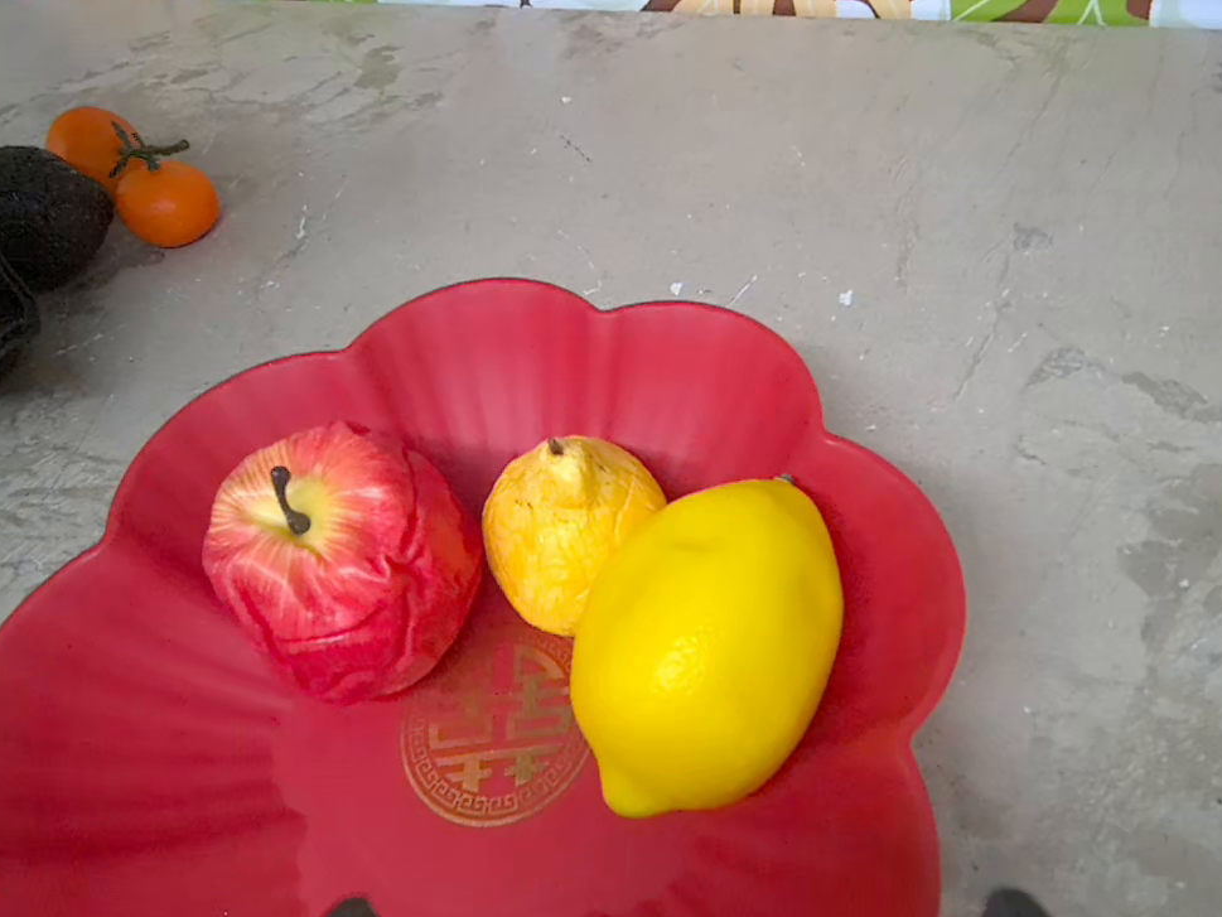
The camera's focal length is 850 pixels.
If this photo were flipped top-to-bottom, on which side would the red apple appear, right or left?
left

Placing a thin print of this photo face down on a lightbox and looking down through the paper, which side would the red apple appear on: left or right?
right

